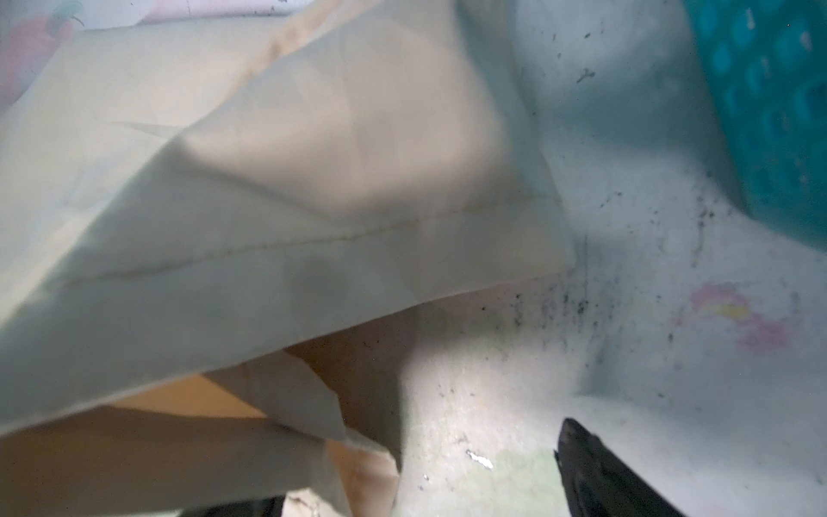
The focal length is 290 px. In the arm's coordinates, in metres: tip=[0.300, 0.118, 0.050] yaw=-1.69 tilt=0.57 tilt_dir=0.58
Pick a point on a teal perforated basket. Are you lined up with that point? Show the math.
Teal perforated basket: at (762, 40)
Spot straight below the gripper: (448, 387)
Error right in the picture ≈ 0.084 m
Error up in the picture ≈ 0.103 m
Picture right, in the arm's axes = (cos(yaw), sin(yaw)) = (cos(-1.69), sin(-1.69)) = (-0.119, -0.993)
Picture up, in the arm's axes = (-sin(yaw), cos(yaw)) = (0.993, -0.119)
Move = error right · picture right + error up · picture up = 0.084 · (-0.119, -0.993) + 0.103 · (0.993, -0.119) = (0.092, -0.096) m
Target = tip + move = (0.300, 0.118) + (0.092, -0.096) = (0.392, 0.022) m
Length of the move = √(0.092² + (-0.096)²) = 0.133 m
Lined up (within 0.02 m)? 0.133 ≥ 0.02, so no
